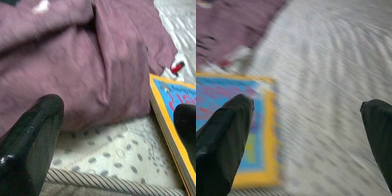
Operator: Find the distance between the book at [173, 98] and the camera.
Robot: 25.0 centimeters
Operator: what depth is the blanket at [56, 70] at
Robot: 14.3 centimeters
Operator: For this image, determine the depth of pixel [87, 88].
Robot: 14.8 centimeters
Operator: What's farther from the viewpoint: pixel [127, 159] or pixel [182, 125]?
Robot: Pixel [127, 159]
